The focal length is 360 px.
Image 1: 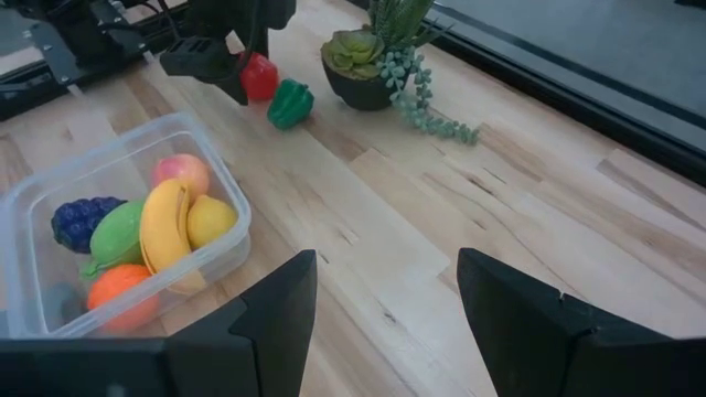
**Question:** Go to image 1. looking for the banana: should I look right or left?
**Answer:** left

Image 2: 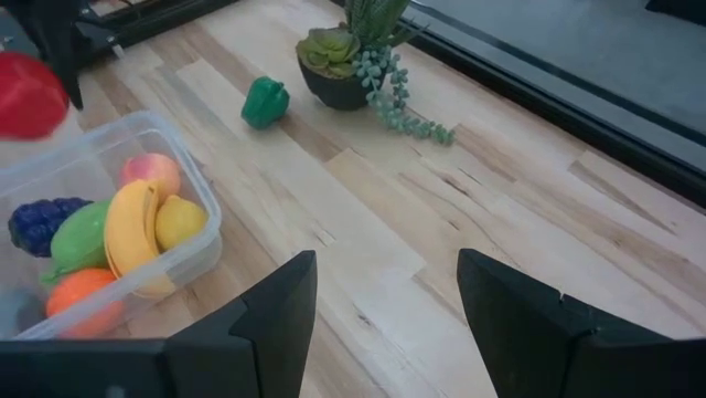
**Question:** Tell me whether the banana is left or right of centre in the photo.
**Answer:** left

